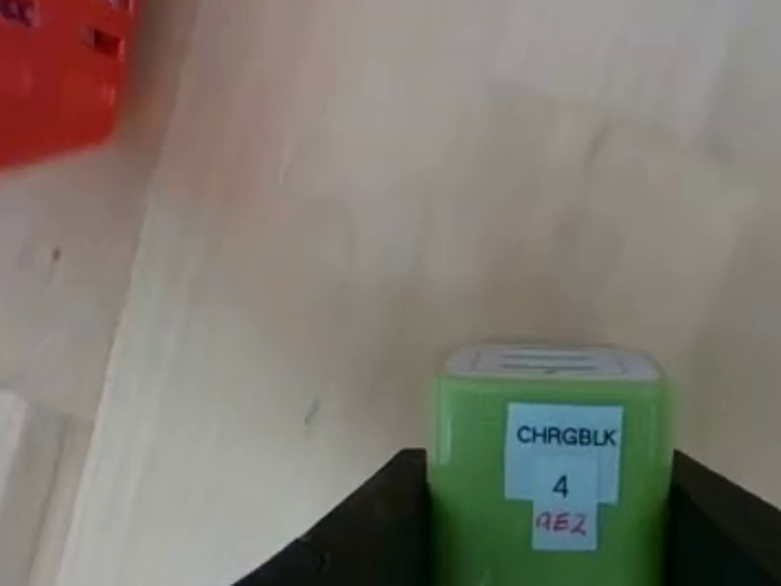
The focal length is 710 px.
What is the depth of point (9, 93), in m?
0.086
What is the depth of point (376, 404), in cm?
12.3
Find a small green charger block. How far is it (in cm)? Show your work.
Position in the image: (549, 448)
Edges: (433, 500), (665, 514)
Size in the image = √((665 - 433)² + (514 - 500)²) = 232 px
Actual size ≈ 2.9 cm
Distance from the camera = focal length × actual size / size in the image = 710 × 2.9 / 232 = 8.9 cm
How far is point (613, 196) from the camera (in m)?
0.113
